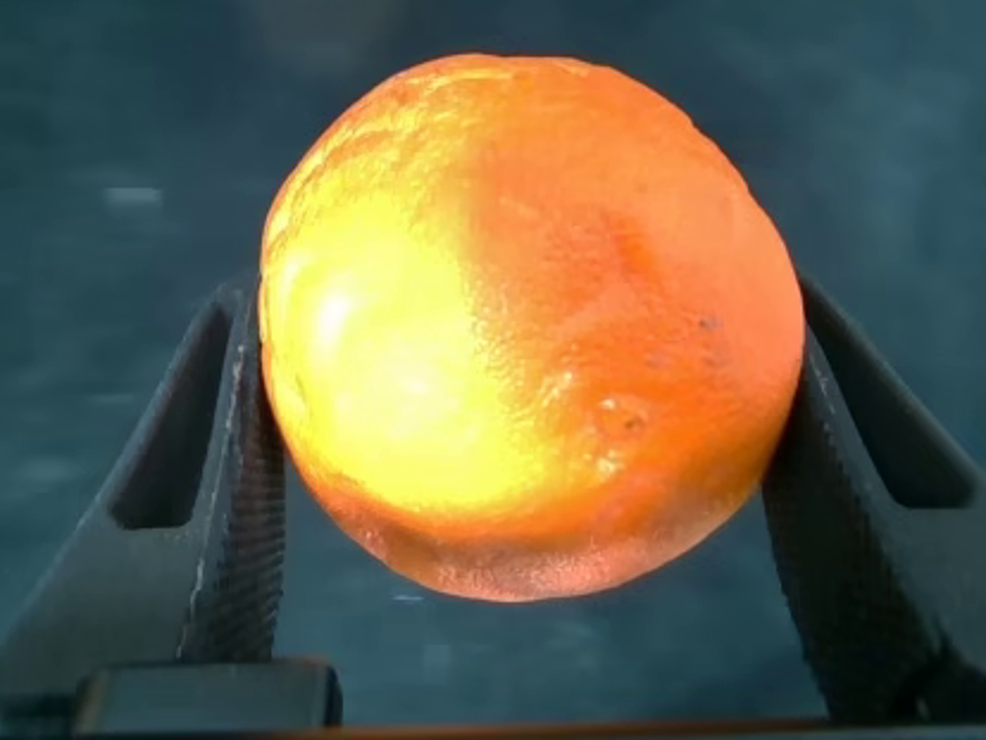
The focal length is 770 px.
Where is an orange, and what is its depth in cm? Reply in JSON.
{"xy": [534, 331], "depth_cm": 7.7}
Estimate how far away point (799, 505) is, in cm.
9.2
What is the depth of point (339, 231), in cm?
8.3
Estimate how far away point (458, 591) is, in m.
0.092
